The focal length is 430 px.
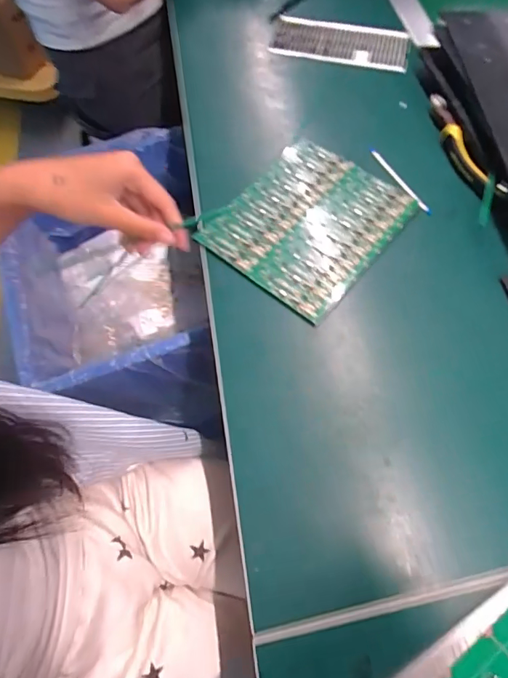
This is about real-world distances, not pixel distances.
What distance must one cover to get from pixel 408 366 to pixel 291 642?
0.787 ft

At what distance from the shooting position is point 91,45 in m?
0.737

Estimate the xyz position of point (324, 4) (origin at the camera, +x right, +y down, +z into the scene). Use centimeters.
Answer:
(11.3, -52.5, 63.2)

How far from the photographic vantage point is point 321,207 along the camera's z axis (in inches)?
18.45

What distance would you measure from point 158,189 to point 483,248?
12.79 inches

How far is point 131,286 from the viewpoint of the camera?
30.50 inches

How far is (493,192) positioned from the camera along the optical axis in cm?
42.6

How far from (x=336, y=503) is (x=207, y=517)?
183 mm

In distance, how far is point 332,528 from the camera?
353mm

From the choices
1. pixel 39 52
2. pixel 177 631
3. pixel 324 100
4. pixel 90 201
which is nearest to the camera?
pixel 90 201

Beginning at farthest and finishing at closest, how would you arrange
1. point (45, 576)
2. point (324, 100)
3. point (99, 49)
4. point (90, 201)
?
point (99, 49)
point (324, 100)
point (45, 576)
point (90, 201)

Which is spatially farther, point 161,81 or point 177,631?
point 161,81

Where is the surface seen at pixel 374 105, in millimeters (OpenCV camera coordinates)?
(167, -319, 549)

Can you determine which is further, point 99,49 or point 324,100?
point 99,49

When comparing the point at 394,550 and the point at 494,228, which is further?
the point at 494,228

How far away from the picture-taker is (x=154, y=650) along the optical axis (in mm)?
453

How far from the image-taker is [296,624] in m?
0.327

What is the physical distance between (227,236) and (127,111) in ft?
1.660

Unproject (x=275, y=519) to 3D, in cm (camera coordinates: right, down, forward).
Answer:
(2.1, 14.8, 36.0)

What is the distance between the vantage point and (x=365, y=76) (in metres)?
0.556

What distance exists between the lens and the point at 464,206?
0.440m

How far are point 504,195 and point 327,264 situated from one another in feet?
0.666

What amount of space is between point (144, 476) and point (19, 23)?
126.3 cm
